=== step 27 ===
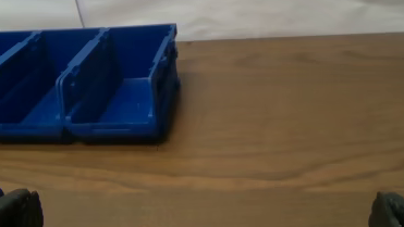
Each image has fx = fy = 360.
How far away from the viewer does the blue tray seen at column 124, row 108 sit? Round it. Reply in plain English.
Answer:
The camera sees the blue tray seen at column 124, row 108 at a depth of 18in.
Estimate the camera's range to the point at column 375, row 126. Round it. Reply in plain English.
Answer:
The camera is separated from the point at column 375, row 126 by 15in.
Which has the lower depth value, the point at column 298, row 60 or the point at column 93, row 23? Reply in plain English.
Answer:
Depth-wise, of the point at column 298, row 60 and the point at column 93, row 23, the nearer is the point at column 298, row 60.
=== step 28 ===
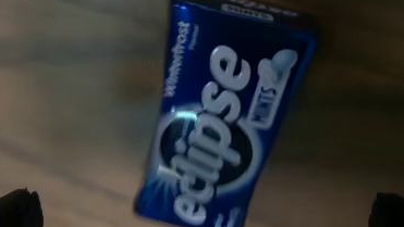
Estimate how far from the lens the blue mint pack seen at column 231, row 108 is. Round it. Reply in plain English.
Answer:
From the viewpoint of this photo, the blue mint pack seen at column 231, row 108 is 4in away.
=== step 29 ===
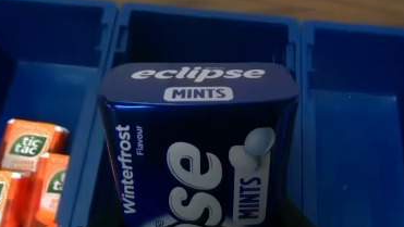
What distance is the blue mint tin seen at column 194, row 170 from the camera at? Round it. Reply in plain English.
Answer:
The depth of the blue mint tin seen at column 194, row 170 is 3in.
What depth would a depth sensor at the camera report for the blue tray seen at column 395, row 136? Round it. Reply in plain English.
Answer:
The image puts the blue tray seen at column 395, row 136 at a depth of 10in.
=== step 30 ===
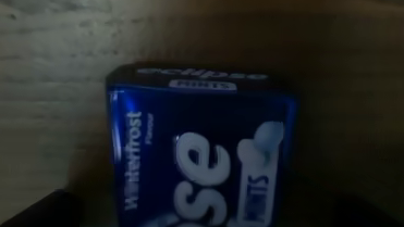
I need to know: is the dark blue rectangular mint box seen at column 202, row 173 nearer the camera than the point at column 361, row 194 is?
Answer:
Yes.
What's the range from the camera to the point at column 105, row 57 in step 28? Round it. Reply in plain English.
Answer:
The z-distance from the camera to the point at column 105, row 57 in step 28 is 5in.
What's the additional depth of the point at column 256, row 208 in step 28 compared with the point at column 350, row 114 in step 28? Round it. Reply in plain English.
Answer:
Taking the point at column 350, row 114 in step 28 as the reference, the point at column 256, row 208 in step 28 is farther away by 1in.
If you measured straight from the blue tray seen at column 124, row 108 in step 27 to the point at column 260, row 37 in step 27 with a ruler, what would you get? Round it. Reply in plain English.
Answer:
Straight-line distance, the blue tray seen at column 124, row 108 in step 27 to the point at column 260, row 37 in step 27: 11in.
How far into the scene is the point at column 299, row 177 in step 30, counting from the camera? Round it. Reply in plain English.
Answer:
The image puts the point at column 299, row 177 in step 30 at a depth of 4in.
